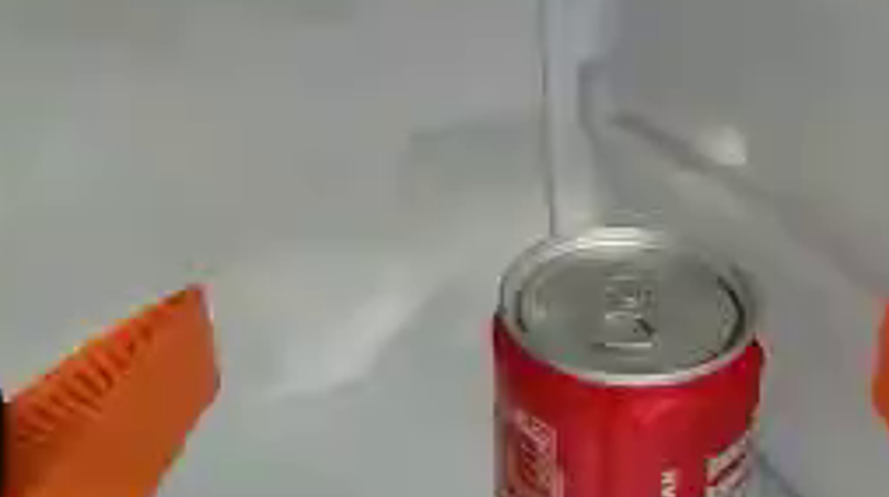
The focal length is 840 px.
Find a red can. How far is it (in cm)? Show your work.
Position in the image: (628, 348)
Edges: (498, 479), (747, 479)
Apparent size = 747 − 498 = 249 px
Real size ≈ 5.2 cm
Depth = focal length × real size / apparent size = 840 × 5.2 / 249 = 17.5 cm
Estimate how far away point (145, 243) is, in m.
0.280
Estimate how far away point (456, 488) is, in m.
0.272
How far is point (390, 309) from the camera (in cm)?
32.0
